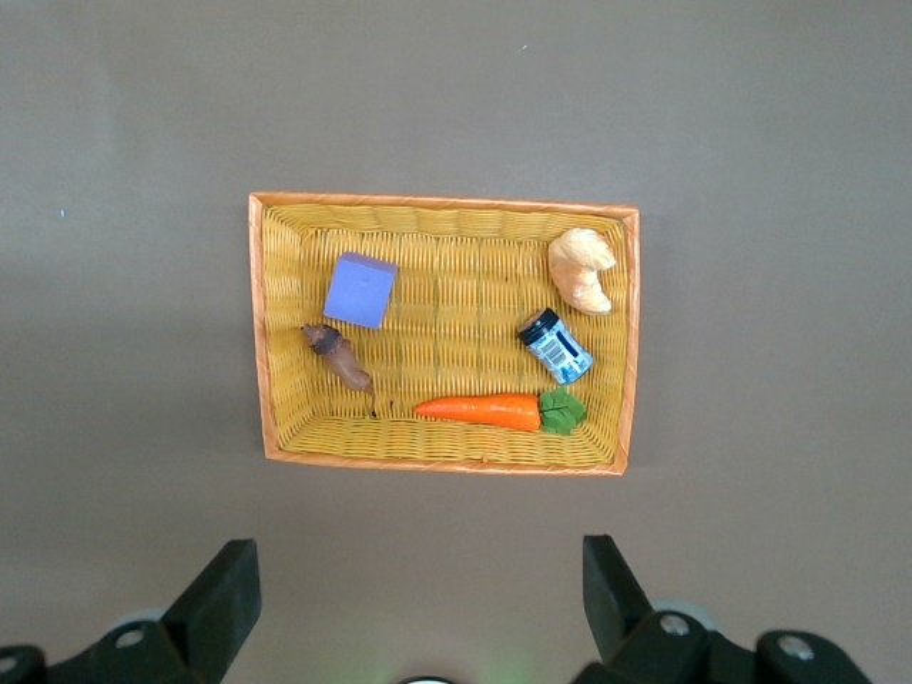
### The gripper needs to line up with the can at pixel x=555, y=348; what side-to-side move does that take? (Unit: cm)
11.7 centimetres right

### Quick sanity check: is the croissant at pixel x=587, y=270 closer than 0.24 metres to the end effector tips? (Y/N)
N

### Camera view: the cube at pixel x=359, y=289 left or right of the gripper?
Left

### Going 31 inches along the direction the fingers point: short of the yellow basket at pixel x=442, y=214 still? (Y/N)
N

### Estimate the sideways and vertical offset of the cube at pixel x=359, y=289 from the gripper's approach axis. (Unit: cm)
8.7 centimetres left / 6.8 centimetres up

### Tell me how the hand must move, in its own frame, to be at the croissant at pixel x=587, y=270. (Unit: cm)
14.3 centimetres right / 8.8 centimetres up / 40.3 centimetres forward

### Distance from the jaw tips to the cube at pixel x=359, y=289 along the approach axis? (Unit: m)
0.412 metres

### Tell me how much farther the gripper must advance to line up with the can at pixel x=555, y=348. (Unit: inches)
17.0 inches

